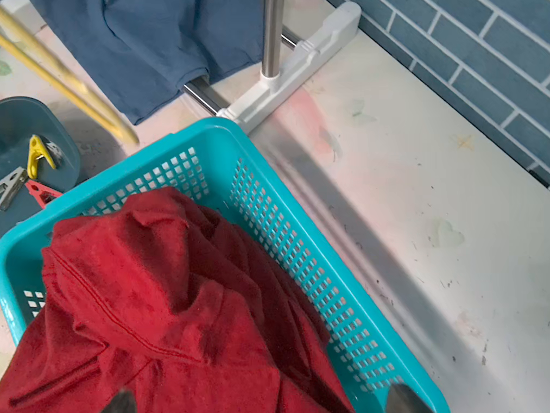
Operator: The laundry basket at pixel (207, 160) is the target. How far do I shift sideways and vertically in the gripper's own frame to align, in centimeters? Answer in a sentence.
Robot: It's 5.7 cm to the left and 6.8 cm down.
